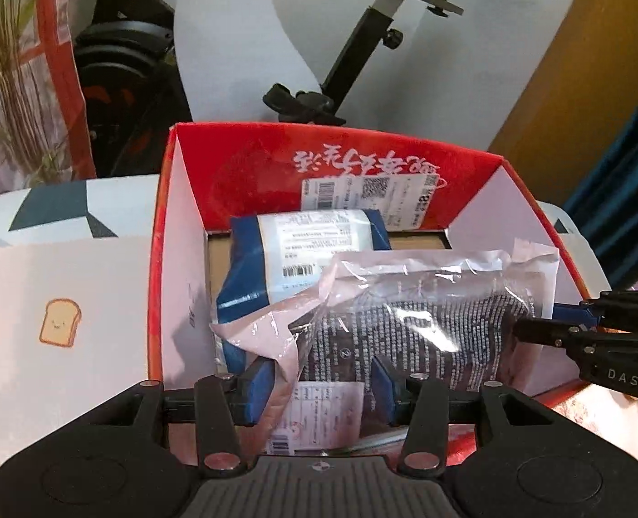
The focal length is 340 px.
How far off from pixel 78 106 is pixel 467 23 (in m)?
0.92

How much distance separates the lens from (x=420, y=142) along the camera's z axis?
264 millimetres

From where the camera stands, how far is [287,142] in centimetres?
24.0

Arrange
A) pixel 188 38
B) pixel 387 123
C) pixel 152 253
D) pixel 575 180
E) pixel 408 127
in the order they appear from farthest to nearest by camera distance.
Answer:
pixel 387 123 → pixel 408 127 → pixel 575 180 → pixel 188 38 → pixel 152 253

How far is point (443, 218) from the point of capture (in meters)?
0.35

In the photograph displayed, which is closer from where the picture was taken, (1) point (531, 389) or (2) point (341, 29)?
(1) point (531, 389)

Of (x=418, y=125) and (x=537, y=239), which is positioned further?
(x=418, y=125)

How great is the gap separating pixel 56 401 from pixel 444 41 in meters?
1.08

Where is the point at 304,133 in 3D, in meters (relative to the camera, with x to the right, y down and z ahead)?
(-0.011, -0.092, 0.237)

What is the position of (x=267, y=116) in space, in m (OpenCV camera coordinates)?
(-0.112, -0.309, 0.683)

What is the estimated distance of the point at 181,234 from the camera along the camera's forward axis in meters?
0.20

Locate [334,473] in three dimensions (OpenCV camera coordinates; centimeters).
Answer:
(0.3, 3.9, 5.3)

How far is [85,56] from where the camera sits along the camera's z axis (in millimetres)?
511

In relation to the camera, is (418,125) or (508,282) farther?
(418,125)

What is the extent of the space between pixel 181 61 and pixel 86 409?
63.0 centimetres

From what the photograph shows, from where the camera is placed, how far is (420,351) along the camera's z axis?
16.6cm

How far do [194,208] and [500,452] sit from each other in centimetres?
25.1

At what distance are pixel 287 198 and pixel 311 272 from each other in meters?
0.07

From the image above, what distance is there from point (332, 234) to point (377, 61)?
3.141 ft

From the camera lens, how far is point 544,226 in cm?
25.4

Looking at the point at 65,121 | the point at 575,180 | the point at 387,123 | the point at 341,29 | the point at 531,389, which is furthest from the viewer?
the point at 387,123

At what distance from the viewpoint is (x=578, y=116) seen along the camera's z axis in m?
0.51

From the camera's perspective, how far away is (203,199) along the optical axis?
263 mm
